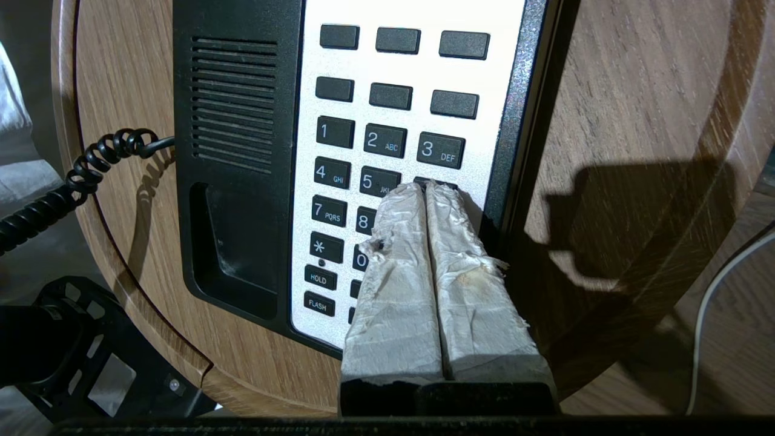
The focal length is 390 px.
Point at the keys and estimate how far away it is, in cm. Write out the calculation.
Pixel: (375, 140)
Endpoints: (382, 155), (387, 126)
Size in the image = √((387 - 382)² + (155 - 126)²) = 29 px
Real size ≈ 1.0 cm
Depth = focal length · real size / size in the image = 390 · 1.0 / 29 = 13.4 cm
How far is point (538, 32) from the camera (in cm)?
11.1
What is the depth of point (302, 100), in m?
0.149
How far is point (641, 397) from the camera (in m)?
0.676
